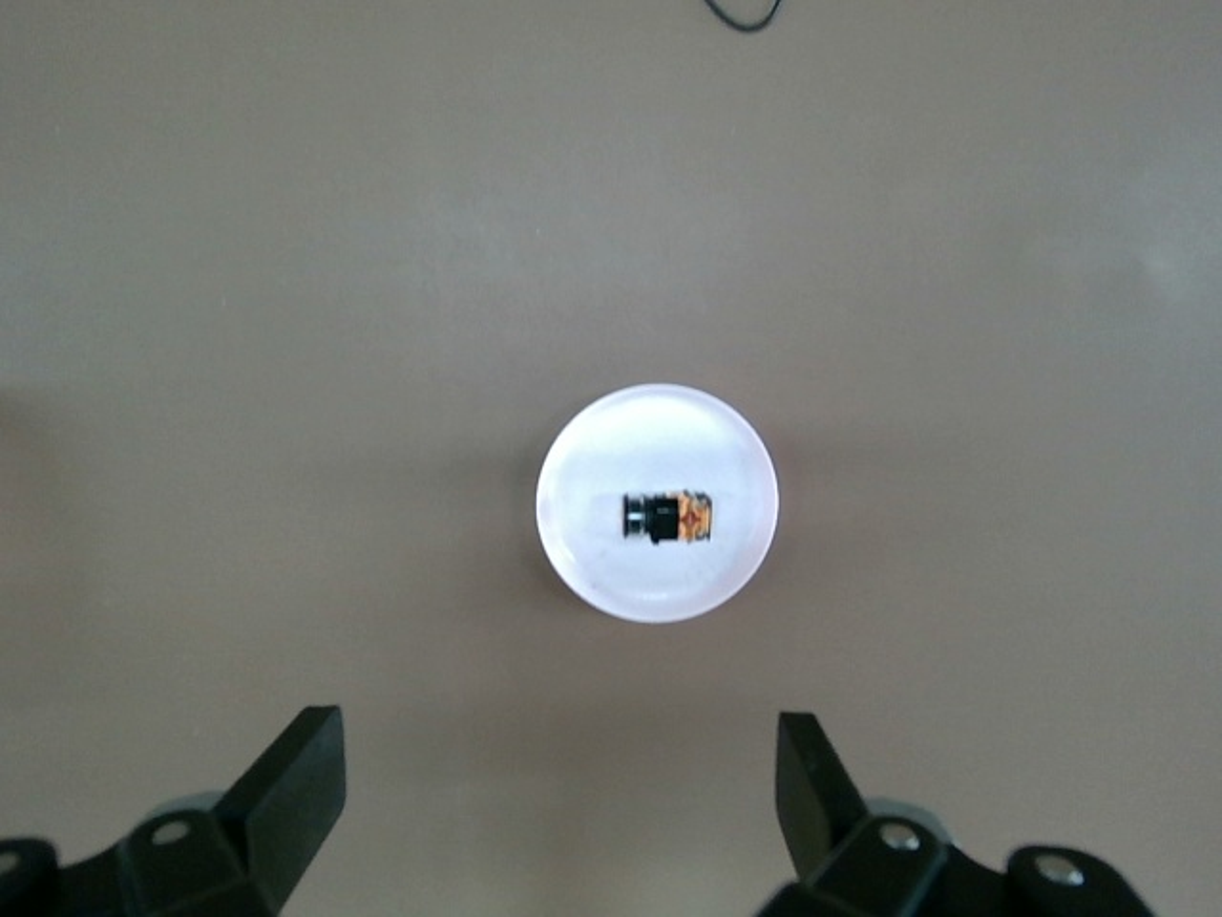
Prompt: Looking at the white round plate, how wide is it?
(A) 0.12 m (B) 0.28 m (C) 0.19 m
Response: C

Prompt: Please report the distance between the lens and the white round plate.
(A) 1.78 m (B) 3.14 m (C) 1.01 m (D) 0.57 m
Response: D

